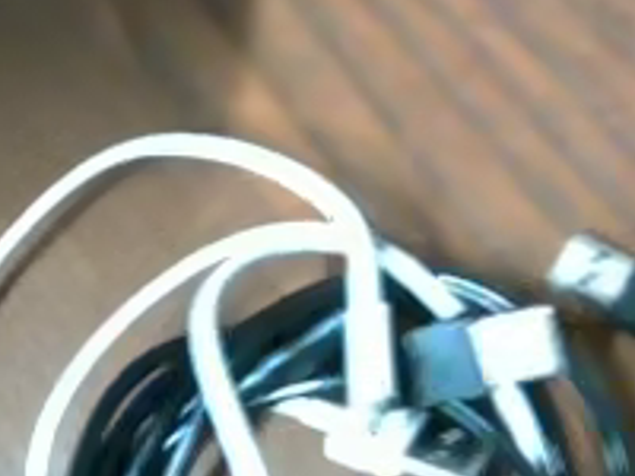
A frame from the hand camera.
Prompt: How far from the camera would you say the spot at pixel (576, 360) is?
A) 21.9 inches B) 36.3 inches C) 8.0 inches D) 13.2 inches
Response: C

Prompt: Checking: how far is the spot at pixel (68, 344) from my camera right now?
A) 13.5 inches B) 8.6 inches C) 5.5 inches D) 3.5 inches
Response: B

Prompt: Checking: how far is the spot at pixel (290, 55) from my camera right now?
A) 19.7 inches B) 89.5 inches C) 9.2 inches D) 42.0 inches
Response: C

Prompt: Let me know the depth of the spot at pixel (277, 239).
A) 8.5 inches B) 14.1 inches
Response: A

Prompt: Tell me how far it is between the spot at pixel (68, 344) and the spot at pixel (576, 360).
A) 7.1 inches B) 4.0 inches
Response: B

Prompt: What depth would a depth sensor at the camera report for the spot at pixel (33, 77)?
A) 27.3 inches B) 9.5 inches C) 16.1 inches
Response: B

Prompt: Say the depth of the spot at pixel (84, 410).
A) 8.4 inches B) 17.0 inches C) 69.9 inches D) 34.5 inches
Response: A

